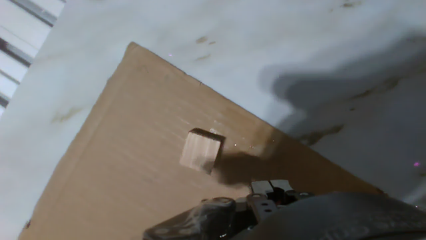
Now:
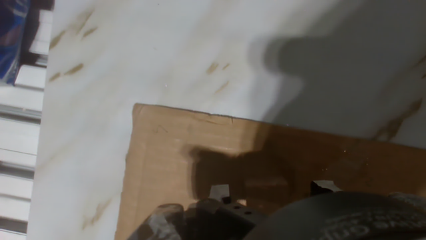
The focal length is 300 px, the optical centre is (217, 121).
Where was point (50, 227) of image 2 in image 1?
[26, 110]
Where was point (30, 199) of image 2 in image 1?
[19, 83]
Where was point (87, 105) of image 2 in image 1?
[94, 28]
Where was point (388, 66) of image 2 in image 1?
[328, 91]
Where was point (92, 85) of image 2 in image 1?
[105, 14]
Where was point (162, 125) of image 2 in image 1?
[146, 66]
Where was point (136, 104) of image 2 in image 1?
[132, 42]
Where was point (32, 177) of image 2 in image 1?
[27, 66]
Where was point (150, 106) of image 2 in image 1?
[142, 48]
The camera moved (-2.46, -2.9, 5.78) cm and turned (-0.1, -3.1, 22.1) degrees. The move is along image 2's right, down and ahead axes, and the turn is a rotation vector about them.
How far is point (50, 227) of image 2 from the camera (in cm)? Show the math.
Same point in image 1: (26, 110)
Lens distortion: small
Without the rotation = (26, 110) rotated by (0.1, 3.1, -22.1) degrees = (57, 177)
Disparity in y = 177 - 227 = -50 px
Pixels from centre = 177 - 121 = 56 px
Depth = (focal length * move down - pixels from centre * move ahead) / disparity = (300 * (-2.9) - 56 * 5.78) / (-50) = (-870 - 323.68) / (-50) = -1193.68 / (-50) = 23.9 cm
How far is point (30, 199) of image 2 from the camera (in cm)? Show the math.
Same point in image 1: (19, 83)
Lens distortion: small
Without the rotation = (19, 83) rotated by (0.1, 3.1, -22.1) degrees = (41, 155)
Disparity in y = 155 - 199 = -44 px
Pixels from centre = 155 - 121 = 34 px
Depth = (focal length * move down - pixels from centre * move ahead) / disparity = (300 * (-2.9) - 34 * 5.78) / (-44) = (-870 - 196.52) / (-44) = -1066.52 / (-44) = 24.2 cm
